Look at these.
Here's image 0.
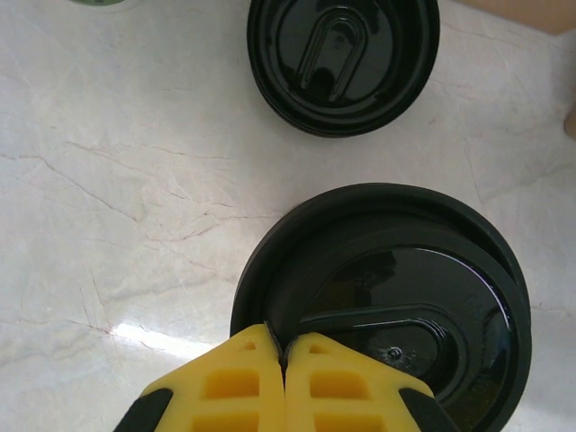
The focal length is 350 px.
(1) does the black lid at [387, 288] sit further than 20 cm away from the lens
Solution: nope
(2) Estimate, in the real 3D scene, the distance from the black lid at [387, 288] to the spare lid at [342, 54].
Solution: roughly 13.6 cm
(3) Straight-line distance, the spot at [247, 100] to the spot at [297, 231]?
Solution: roughly 12.5 cm
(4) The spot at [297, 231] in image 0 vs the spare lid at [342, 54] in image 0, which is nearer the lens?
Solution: the spot at [297, 231] in image 0
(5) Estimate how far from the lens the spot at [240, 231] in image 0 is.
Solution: roughly 20.4 cm
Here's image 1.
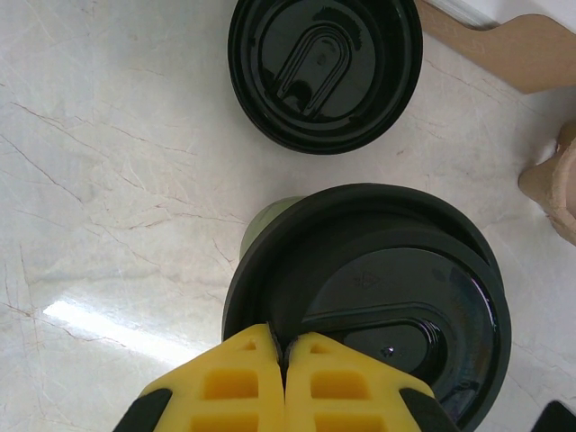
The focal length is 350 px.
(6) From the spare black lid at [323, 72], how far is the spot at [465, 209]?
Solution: roughly 12.9 cm
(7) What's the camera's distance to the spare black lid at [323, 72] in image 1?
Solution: roughly 17.6 cm
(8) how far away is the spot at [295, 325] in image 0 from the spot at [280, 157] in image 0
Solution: roughly 13.4 cm
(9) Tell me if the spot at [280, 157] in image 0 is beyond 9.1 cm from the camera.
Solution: yep
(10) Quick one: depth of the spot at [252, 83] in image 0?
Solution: roughly 19.5 cm
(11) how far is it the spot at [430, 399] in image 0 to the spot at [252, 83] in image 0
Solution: roughly 17.6 cm
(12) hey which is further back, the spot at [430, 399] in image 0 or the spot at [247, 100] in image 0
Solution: the spot at [247, 100] in image 0
